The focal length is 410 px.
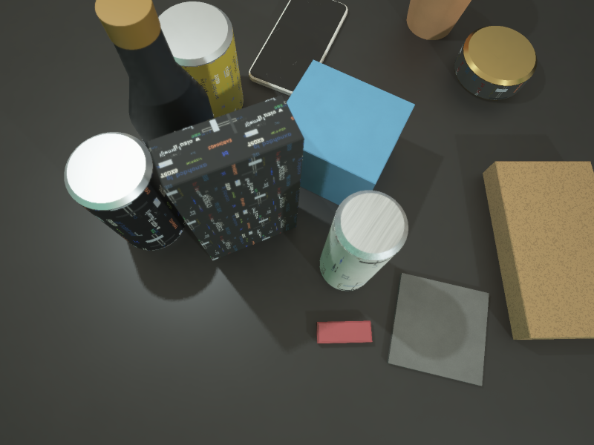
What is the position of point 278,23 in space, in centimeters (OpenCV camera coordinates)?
(-2.3, -24.6, 50.1)

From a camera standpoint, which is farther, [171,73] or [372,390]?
[372,390]

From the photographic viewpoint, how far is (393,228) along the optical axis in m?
0.28

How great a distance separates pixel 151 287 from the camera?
0.40 meters

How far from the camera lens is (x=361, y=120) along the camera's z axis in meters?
0.38

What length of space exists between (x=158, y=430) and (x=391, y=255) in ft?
0.85

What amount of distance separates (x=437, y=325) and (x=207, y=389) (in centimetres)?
22.4

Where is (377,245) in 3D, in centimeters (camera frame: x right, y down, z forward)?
(5.5, 1.6, 28.0)

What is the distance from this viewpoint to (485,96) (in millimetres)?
474

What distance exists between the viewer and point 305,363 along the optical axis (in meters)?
0.38

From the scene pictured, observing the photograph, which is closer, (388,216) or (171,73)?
(171,73)

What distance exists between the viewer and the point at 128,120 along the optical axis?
0.46 meters

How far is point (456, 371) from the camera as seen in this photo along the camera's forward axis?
14.84 inches

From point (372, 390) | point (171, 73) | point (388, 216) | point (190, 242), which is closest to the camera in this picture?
point (171, 73)

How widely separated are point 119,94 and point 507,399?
1.691 feet

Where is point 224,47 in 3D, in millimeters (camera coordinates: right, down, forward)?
(-65, -157, 363)

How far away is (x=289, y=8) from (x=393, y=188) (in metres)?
0.27

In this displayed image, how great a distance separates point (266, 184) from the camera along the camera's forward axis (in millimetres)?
295

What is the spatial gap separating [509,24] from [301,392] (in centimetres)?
51.3

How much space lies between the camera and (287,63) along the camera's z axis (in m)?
0.48

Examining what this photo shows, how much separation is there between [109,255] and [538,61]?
0.55 meters

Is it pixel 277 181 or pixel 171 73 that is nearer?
pixel 171 73

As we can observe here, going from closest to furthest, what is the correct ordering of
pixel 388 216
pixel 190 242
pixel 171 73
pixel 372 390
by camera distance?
pixel 171 73, pixel 388 216, pixel 372 390, pixel 190 242
